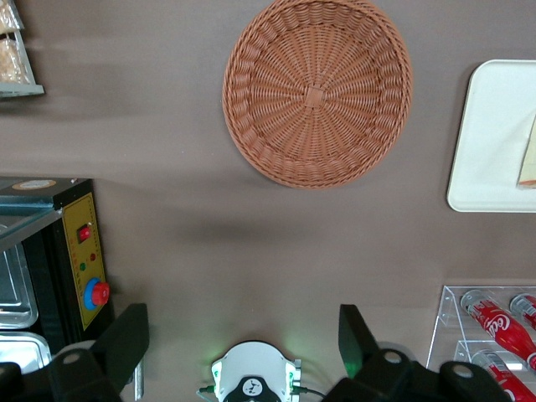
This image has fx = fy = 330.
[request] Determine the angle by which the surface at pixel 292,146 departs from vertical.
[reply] about 86 degrees
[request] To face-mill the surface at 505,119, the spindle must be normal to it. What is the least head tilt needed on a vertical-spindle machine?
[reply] about 0 degrees
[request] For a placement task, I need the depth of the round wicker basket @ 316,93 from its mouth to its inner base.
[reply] about 4 cm
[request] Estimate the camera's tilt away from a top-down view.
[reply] about 18 degrees
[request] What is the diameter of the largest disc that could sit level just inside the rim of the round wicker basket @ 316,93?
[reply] about 28 cm
